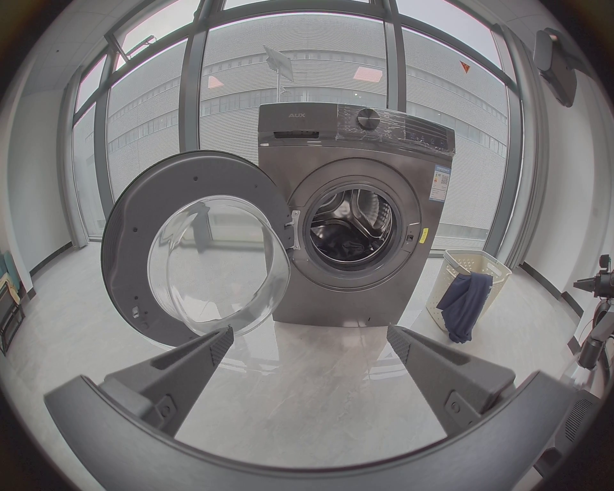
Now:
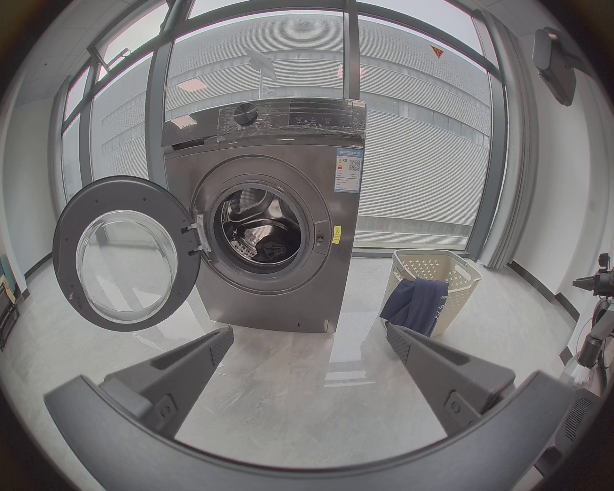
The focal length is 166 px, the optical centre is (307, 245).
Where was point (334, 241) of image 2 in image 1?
[421, 241]
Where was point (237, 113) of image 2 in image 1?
[361, 115]
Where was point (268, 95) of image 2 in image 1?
[316, 95]
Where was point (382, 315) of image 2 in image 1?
[438, 307]
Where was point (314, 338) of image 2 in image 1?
[379, 331]
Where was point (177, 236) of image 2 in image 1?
[281, 232]
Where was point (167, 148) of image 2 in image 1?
[267, 134]
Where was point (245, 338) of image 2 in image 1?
[314, 337]
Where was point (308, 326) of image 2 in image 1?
[375, 320]
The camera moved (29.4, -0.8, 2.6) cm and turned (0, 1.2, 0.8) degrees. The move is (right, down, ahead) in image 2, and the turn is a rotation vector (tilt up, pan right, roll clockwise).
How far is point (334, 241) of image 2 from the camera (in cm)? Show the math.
In image 1: (421, 241)
Lens distortion: too large to triangulate
Depth: about 47.8 cm
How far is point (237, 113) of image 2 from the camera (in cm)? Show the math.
In image 1: (361, 115)
Lens distortion: too large to triangulate
Depth: about 32.0 cm
